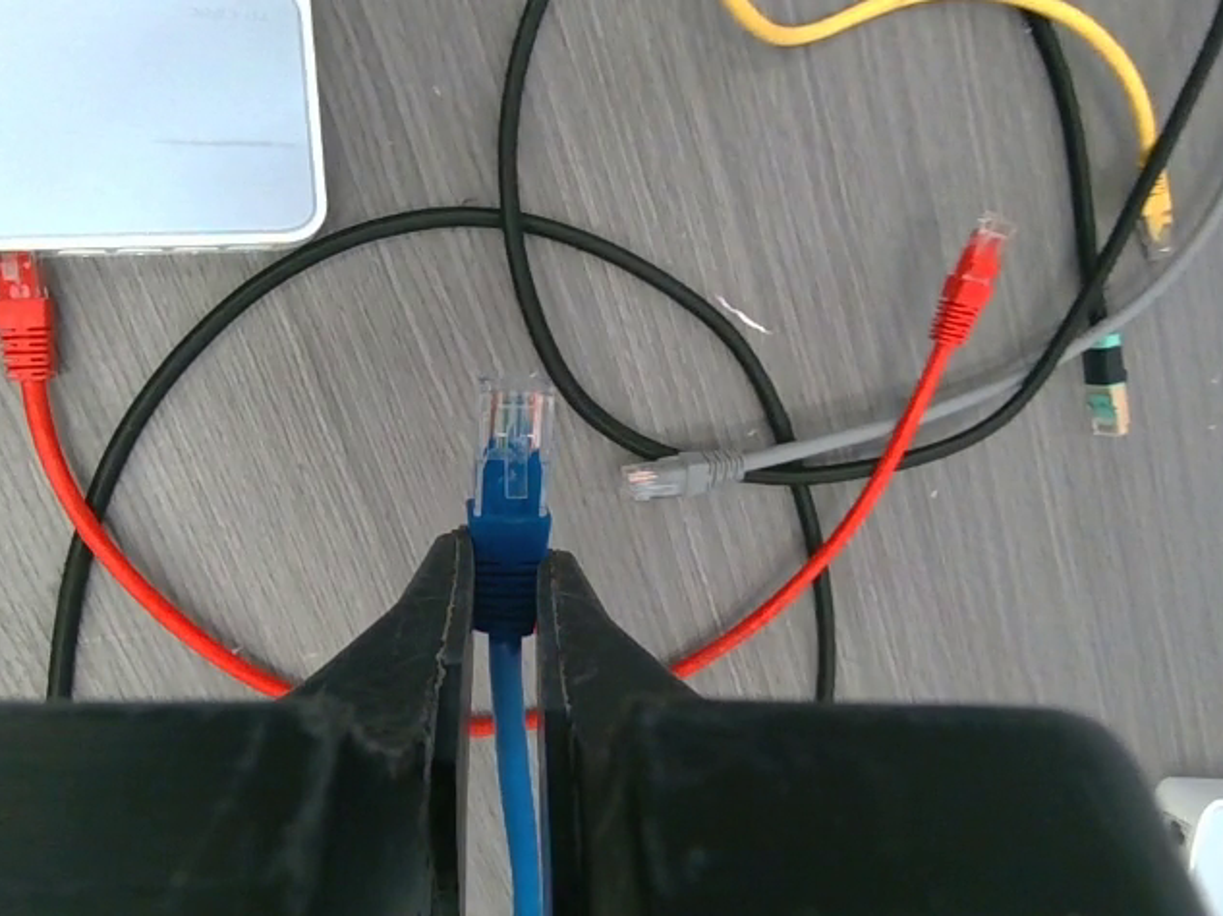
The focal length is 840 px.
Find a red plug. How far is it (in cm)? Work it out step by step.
Position in the image: (968, 288)
Edge pixels: (937, 342), (1006, 221)
Apparent size = √((1006 − 937)² + (342 − 221)²) = 139 px
Actual size ≈ 4.3 cm
Distance = focal length × actual size ÷ apparent size = 840 × 4.3 ÷ 139 = 26.0 cm
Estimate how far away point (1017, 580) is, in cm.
35.0
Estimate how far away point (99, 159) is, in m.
0.212
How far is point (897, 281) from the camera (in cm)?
31.3
